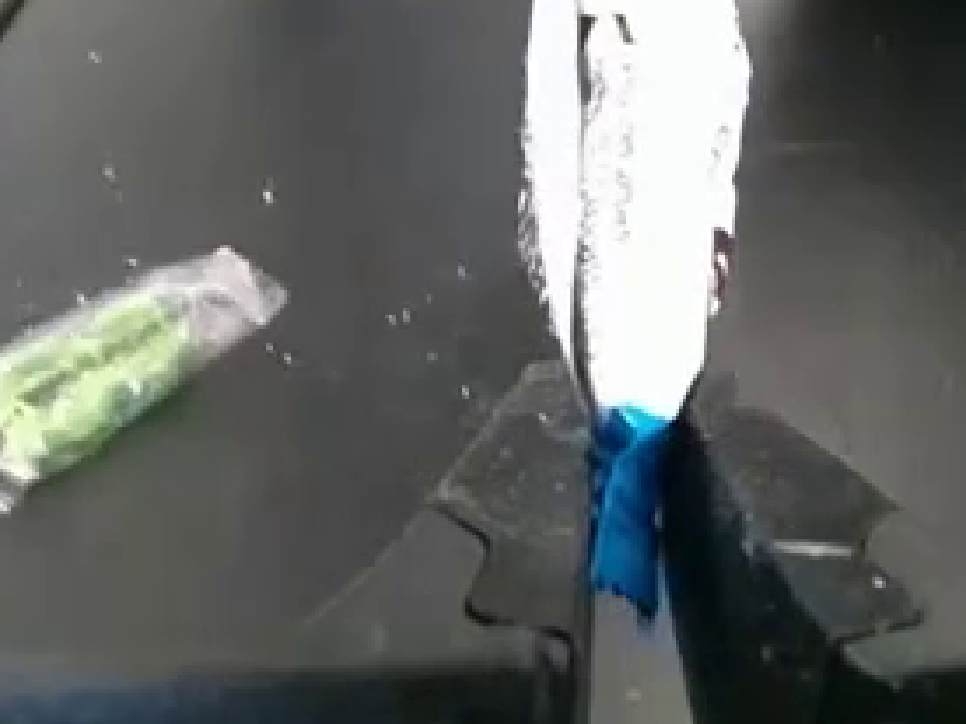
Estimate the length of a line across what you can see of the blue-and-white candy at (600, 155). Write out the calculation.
Real size ≈ 2.0 cm
Edges: (525, 150), (734, 166)
Size in the image = √((734 - 525)² + (166 - 150)²) = 210 px
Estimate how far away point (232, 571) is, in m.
0.22
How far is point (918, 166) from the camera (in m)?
0.30
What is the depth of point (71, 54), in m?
0.31
